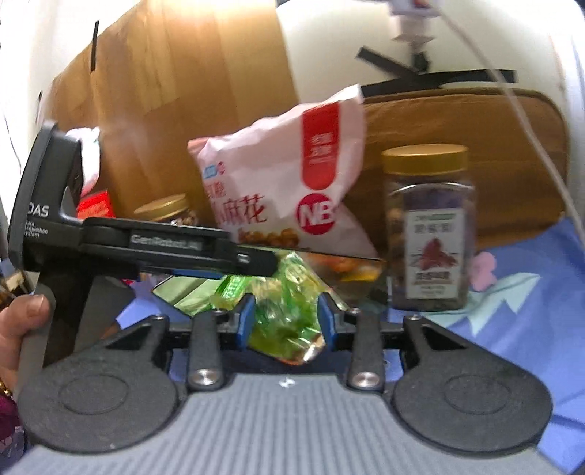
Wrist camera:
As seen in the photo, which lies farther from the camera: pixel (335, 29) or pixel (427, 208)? Pixel (335, 29).
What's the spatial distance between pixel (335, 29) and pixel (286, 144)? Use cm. 17.7 cm.
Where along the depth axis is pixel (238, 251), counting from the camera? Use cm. 16.9 cm.
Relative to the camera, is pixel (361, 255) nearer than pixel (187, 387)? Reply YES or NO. NO.
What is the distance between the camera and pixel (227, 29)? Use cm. 30.3 cm.
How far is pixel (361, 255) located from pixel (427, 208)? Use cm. 9.5 cm.
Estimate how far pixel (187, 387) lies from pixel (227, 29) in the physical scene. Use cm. 41.6 cm.
